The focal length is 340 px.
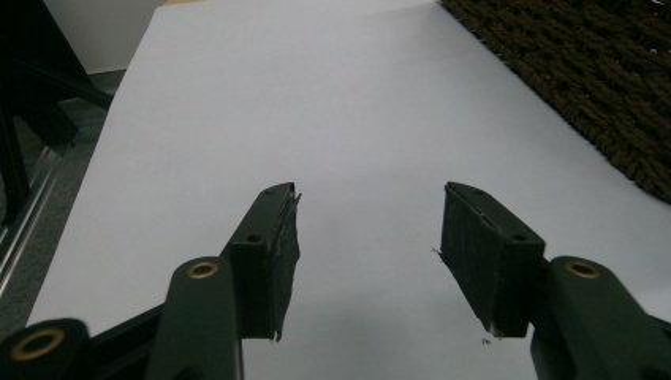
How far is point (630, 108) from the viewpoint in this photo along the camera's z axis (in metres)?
0.161

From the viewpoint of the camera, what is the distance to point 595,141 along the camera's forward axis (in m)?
0.182

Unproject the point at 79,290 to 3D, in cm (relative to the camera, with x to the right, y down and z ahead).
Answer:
(-11.0, 4.3, 14.7)

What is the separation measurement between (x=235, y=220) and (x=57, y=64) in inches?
49.79

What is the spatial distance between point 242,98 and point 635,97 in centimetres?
21.7

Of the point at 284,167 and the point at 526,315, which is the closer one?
the point at 526,315

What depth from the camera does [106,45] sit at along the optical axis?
1.238 m

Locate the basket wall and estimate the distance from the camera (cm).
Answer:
[584,87], 18.3 cm

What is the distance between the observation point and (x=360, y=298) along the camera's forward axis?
137mm

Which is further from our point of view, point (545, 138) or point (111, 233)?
point (545, 138)

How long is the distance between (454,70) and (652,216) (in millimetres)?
142

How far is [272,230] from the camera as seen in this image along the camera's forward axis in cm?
7.8

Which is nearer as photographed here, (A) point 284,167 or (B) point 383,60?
(A) point 284,167

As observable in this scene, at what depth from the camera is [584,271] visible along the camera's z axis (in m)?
0.067

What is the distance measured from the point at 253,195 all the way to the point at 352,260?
6.3cm

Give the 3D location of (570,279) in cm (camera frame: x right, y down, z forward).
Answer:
(4.4, 1.7, 6.4)

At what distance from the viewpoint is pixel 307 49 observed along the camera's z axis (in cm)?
27.2

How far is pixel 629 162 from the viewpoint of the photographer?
0.166 meters
